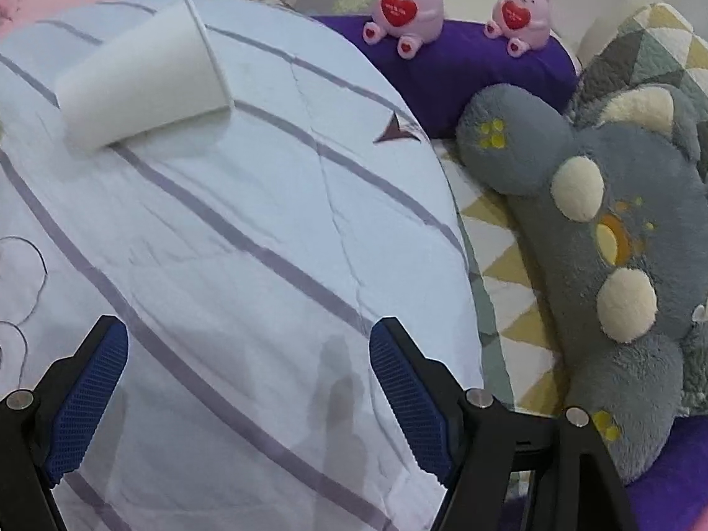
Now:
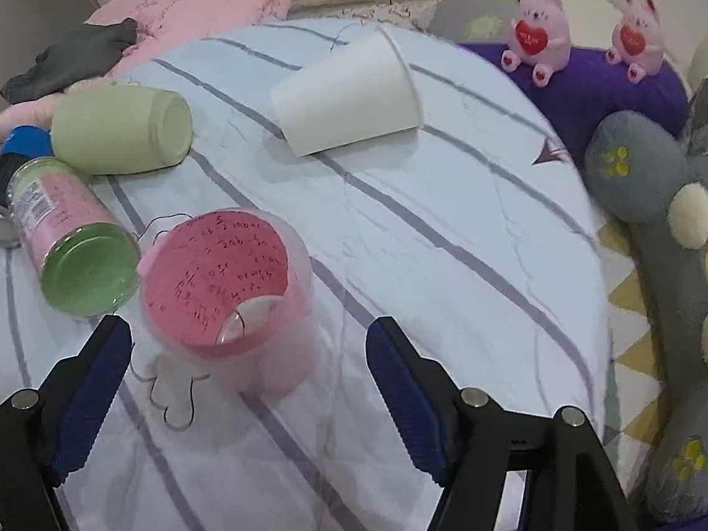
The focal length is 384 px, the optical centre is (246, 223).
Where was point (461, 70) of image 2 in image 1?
[297, 40]
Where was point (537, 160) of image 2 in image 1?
[380, 137]
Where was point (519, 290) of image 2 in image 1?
[345, 300]
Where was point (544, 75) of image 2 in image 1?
[410, 47]
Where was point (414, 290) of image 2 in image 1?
[208, 304]
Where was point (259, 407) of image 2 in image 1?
hidden
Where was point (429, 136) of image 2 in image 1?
[245, 116]
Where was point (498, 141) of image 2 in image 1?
[330, 117]
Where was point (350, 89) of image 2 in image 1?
[138, 68]
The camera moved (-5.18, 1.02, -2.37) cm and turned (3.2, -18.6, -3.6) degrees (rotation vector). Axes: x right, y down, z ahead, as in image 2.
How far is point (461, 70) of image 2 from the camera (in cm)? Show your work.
In image 1: (297, 40)
Lens distortion: too large to triangulate
Estimated depth ~ 27.1 cm
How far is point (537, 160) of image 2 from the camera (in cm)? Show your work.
In image 1: (380, 137)
Lens distortion: too large to triangulate
Estimated depth ~ 19.5 cm
